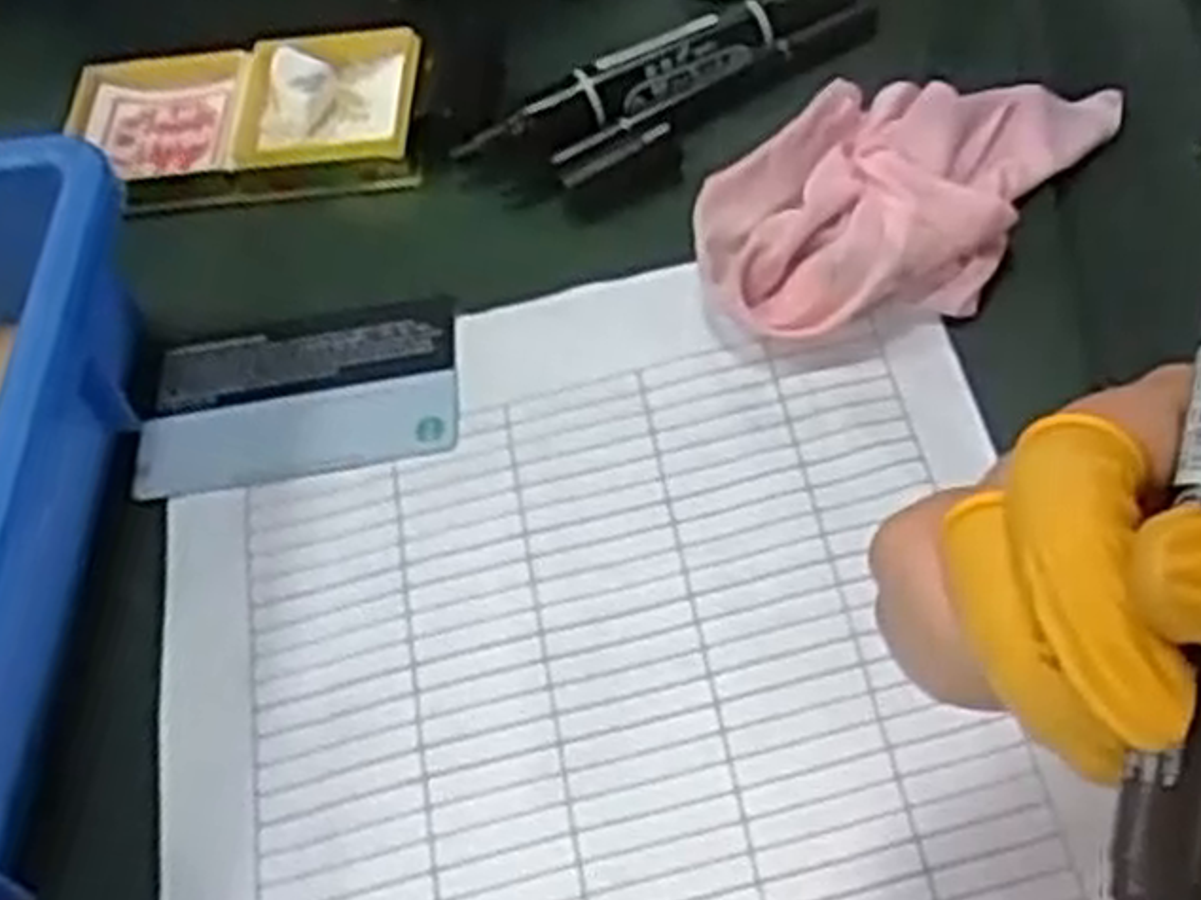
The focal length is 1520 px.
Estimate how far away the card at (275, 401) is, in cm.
41.4
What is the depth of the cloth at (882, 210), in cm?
43.3
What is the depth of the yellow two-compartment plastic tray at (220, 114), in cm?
47.6
